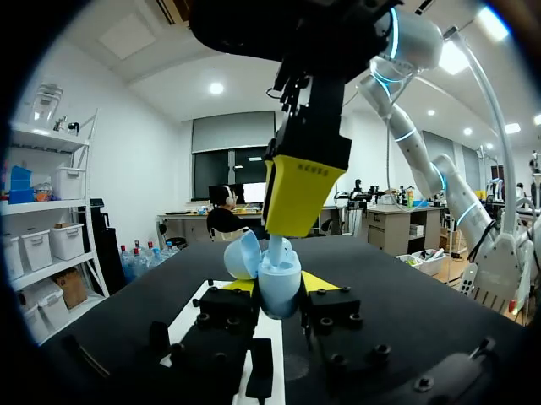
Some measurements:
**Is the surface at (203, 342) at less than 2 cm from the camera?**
No

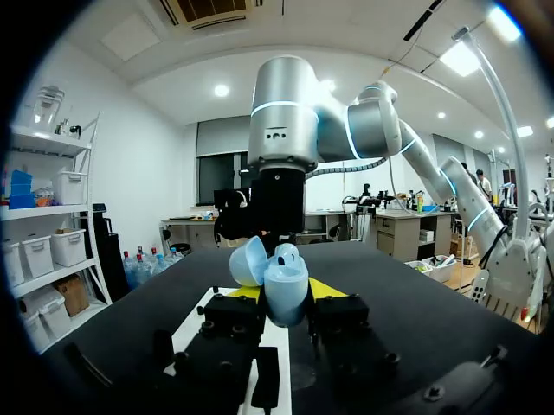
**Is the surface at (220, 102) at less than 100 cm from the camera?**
No

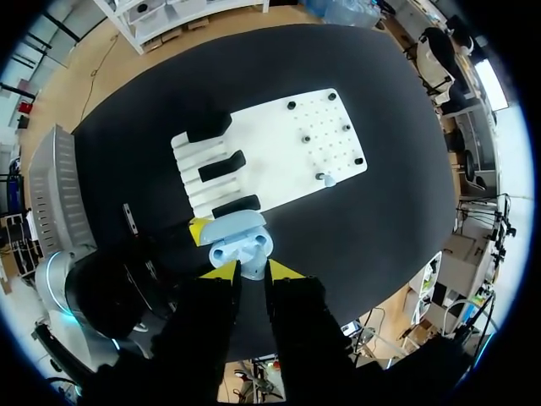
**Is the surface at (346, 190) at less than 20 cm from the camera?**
No

